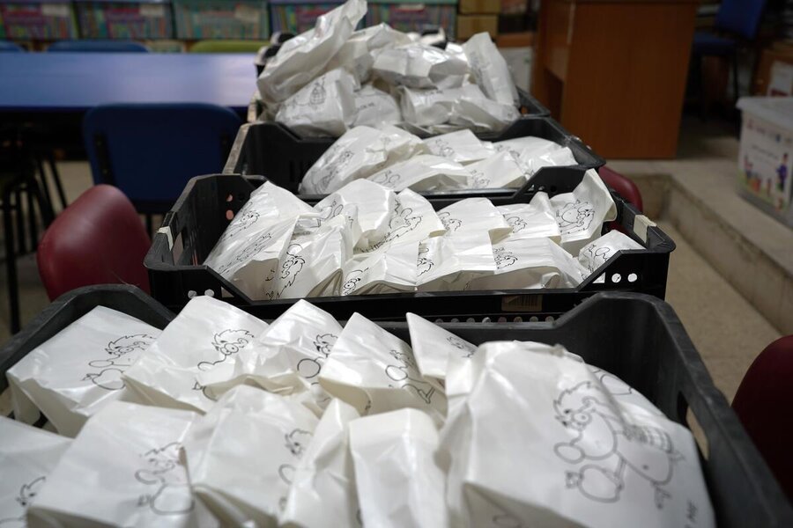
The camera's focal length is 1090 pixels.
How much does the black plastic crate seen at (527, 304) measure along its longest side?
A) 0.5 meters
B) 1.0 meters
C) 0.3 meters
D) 2.0 meters
A
Which is nearer to us in this shot, the crumpled plastic bag seen at (78, 370) or the red chair seen at (94, 244)?
A) the crumpled plastic bag
B) the red chair
A
What is the direct line distance between the red chair seen at (94, 244) and the black plastic crate seen at (527, 304)?
A) 0.7 meters
B) 0.3 meters
A
